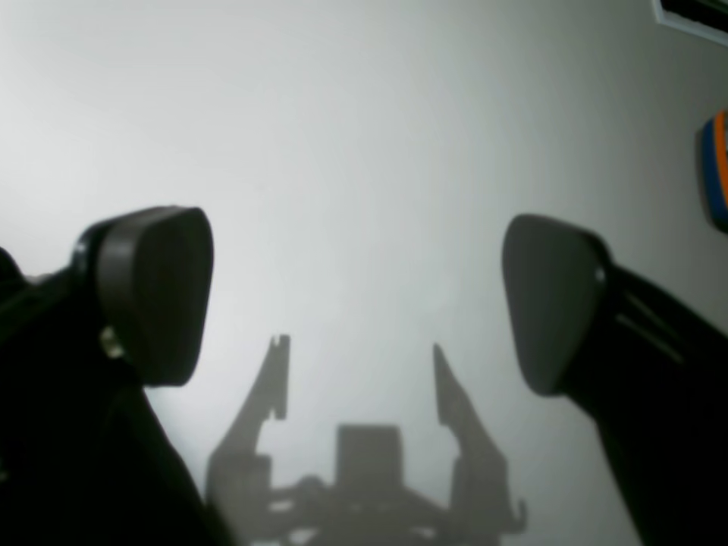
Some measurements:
The distance between the camera and pixel x=120, y=76 comes out to 25.5 centimeters.
From the viewpoint of this photo, pixel x=473, y=390 is 25.8 centimeters away.
The estimated depth of pixel x=422, y=431 from the camera is 24.3 centimeters.
Along the optical axis, pixel x=327, y=325 is offset behind pixel x=107, y=336 by 17.9 centimeters.
